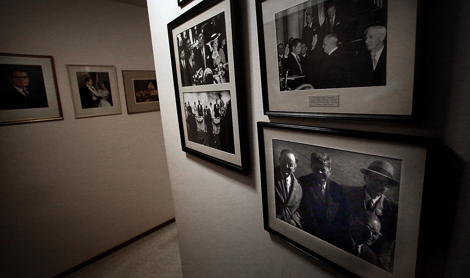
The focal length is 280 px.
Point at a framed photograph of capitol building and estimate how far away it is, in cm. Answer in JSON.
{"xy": [141, 91], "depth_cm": 220.6}
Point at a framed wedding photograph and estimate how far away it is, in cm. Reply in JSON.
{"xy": [94, 90], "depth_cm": 193.6}
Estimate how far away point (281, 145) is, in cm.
66.3
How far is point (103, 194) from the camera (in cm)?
205.2
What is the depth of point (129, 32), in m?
2.093
